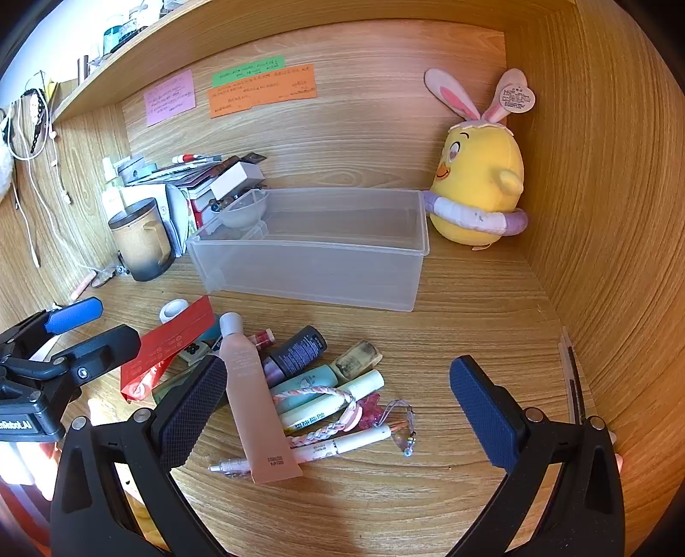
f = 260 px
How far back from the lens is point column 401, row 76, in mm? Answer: 308 mm
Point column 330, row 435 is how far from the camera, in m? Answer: 0.158 m
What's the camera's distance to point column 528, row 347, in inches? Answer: 7.9 in
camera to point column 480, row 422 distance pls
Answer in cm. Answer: 7.4 cm
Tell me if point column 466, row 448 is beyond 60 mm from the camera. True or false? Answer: true
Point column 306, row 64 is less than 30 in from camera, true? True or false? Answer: true
